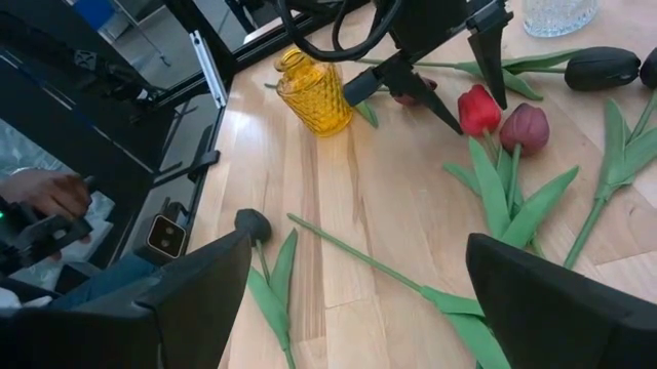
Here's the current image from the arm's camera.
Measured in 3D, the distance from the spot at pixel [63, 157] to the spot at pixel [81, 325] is 248.4 cm.
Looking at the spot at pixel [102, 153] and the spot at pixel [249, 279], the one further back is the spot at pixel [102, 153].
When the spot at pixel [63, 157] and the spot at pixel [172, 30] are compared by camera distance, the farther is the spot at pixel [172, 30].
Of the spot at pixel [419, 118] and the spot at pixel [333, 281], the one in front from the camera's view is the spot at pixel [333, 281].
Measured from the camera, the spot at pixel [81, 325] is 4.2 cm away.
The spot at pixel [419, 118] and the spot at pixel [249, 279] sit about 23.4 cm from each other.
